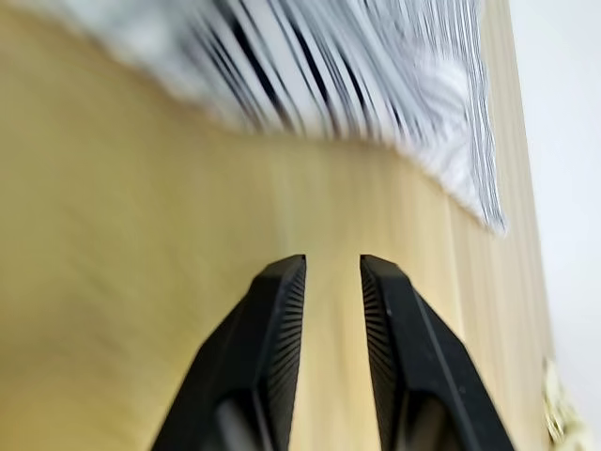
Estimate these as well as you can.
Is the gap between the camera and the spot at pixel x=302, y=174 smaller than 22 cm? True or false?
true

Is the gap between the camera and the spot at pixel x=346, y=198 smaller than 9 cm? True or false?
false

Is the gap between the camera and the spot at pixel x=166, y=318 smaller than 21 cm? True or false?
true

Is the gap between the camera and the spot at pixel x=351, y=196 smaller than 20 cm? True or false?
true

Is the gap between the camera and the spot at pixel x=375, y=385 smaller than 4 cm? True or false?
false

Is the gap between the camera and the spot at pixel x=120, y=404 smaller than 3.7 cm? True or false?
false

